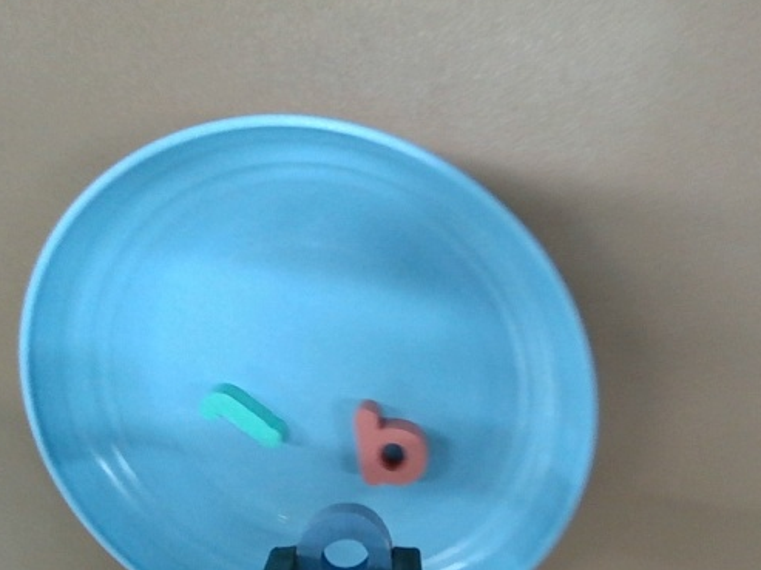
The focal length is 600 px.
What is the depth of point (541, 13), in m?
0.176
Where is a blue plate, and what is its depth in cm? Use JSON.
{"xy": [309, 263], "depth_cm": 20.7}
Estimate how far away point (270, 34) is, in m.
0.186
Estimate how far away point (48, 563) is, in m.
0.273
